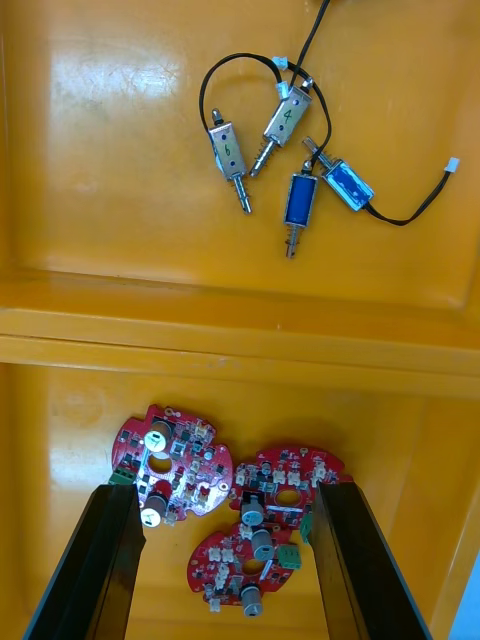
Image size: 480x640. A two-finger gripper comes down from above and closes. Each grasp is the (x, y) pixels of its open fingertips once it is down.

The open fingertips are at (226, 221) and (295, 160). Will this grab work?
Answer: No

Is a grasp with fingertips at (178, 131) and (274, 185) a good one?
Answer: No

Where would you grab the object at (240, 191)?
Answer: [[205, 182], [262, 161]]

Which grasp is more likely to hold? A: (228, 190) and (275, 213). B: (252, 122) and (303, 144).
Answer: B

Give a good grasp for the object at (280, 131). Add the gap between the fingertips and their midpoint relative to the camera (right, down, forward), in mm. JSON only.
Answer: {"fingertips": [[244, 100], [332, 122]], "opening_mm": 54, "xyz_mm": [34, -116, 228]}

